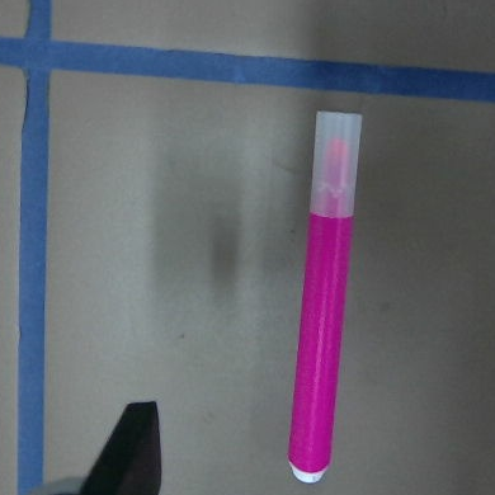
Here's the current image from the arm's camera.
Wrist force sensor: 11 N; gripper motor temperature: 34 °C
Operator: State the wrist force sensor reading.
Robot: 11 N
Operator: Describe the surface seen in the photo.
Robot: It is a flat, plain greyish-brown surface.
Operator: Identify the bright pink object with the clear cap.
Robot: It is a marker pen.
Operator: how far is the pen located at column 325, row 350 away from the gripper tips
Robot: 5.0 cm
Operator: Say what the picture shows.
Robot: A pink marker with a translucent cap lies on a greyish-brown surface near strips of blue tape, with a dark gripper part at the bottom left edge.
